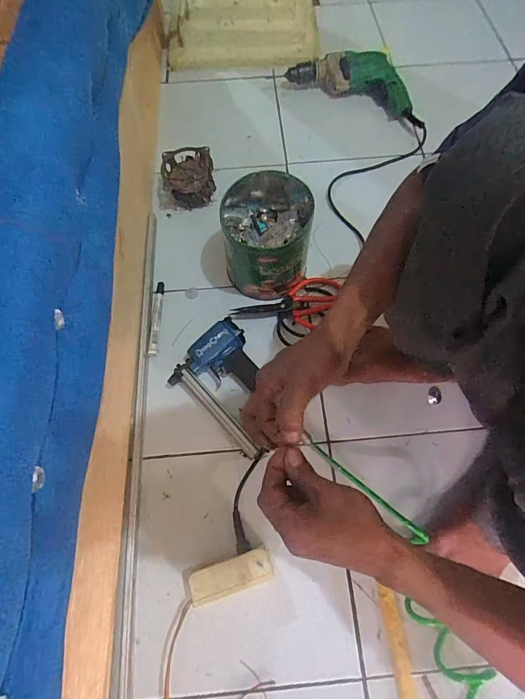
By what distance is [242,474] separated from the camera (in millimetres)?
569

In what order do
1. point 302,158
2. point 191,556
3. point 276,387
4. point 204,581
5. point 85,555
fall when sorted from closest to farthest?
1. point 276,387
2. point 85,555
3. point 204,581
4. point 191,556
5. point 302,158

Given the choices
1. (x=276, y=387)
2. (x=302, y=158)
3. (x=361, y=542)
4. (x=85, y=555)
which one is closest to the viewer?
(x=361, y=542)

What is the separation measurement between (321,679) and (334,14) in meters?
1.326

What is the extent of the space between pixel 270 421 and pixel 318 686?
1.221 feet

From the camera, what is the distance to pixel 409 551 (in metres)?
0.306

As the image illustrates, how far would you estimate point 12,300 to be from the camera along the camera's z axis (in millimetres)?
349

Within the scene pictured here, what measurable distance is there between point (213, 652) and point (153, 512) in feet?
0.630

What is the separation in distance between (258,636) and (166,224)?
68.8cm

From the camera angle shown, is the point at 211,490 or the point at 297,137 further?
the point at 297,137

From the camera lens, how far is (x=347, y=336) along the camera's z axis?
0.377 metres

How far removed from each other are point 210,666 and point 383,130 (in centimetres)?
99.5

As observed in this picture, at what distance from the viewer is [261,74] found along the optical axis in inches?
35.41

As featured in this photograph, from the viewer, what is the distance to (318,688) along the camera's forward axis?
47.7cm

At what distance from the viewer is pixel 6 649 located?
0.887 ft

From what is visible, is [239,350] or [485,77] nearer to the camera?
[239,350]

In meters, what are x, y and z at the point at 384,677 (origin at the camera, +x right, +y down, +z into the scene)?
(0.153, 0.412, 0.477)

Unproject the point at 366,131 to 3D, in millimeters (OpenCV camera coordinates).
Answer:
(227, -474, 827)

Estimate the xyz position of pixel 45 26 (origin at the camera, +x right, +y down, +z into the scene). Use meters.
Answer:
(-0.287, -0.428, 0.503)

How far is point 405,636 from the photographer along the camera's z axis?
0.486 m

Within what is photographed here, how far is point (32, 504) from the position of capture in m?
0.310

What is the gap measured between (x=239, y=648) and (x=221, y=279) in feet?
1.835

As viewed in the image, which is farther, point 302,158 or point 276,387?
point 302,158
